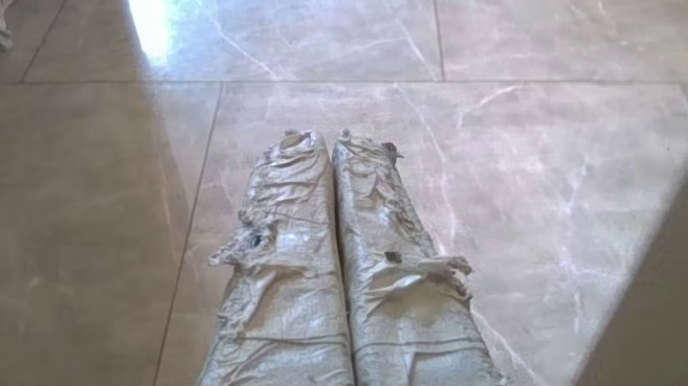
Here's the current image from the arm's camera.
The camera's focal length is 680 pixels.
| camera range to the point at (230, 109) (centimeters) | 120.2 |
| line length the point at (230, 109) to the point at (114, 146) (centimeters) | 21.5 |
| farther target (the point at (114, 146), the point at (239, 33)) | point at (239, 33) |
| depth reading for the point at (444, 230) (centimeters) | 100.8 |
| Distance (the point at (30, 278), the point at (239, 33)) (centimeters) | 65.4 |
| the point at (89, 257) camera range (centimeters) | 97.8 |
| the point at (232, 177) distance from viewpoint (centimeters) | 108.3 |
